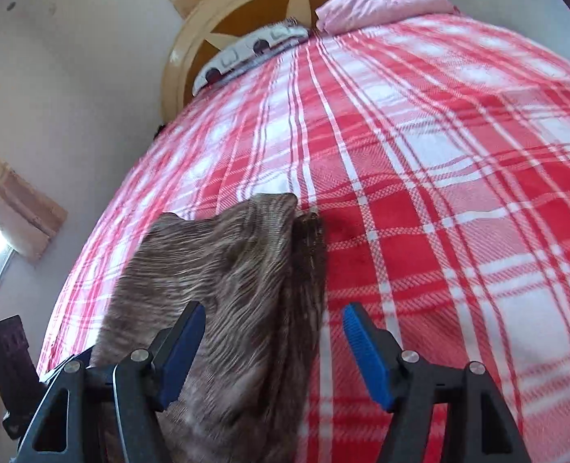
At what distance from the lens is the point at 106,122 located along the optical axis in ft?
5.06

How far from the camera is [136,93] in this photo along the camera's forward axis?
4.681 ft

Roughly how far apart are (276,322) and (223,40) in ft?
5.16

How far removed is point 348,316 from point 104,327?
0.22m

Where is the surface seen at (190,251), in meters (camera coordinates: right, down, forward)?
(-0.088, 0.019, 0.222)

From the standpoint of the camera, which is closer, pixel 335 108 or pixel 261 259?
pixel 261 259

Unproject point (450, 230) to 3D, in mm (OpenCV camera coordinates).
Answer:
(104, -1, 131)

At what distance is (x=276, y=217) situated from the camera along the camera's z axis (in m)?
0.18

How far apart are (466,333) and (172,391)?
0.13 meters

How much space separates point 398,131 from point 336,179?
0.08 metres

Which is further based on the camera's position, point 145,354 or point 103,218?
point 103,218

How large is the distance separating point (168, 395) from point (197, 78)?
1340 mm

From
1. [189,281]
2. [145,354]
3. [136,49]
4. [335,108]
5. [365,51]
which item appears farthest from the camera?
[136,49]

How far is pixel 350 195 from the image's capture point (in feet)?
0.63

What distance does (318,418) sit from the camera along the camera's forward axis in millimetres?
102

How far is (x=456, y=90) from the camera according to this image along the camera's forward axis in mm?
211

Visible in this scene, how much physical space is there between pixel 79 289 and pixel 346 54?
84.1cm

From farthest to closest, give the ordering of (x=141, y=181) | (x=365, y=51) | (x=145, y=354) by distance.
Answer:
(x=141, y=181) > (x=365, y=51) > (x=145, y=354)

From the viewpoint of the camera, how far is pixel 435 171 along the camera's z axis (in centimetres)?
16.3

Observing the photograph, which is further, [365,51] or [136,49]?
[136,49]

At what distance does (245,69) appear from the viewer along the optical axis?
0.97 metres

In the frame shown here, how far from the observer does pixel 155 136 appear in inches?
62.47

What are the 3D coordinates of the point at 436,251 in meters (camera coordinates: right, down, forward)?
(0.091, 0.011, 0.130)
